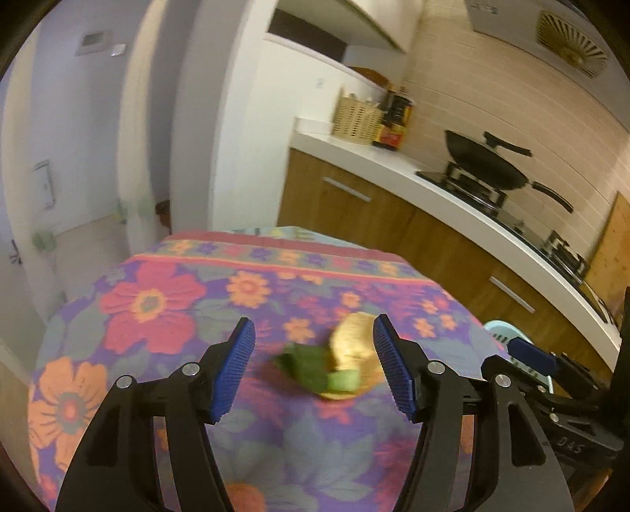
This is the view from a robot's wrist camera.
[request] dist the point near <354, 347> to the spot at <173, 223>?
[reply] 87.8 cm
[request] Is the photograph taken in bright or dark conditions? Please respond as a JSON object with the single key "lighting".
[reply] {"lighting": "bright"}
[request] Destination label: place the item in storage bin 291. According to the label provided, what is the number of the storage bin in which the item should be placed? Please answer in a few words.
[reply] Storage bin 291
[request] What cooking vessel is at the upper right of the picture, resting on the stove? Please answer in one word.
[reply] Pan
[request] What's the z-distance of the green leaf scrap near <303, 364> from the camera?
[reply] 17.5 cm
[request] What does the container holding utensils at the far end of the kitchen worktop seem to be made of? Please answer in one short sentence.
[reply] It seems to be made of a woven, wicker-like material.
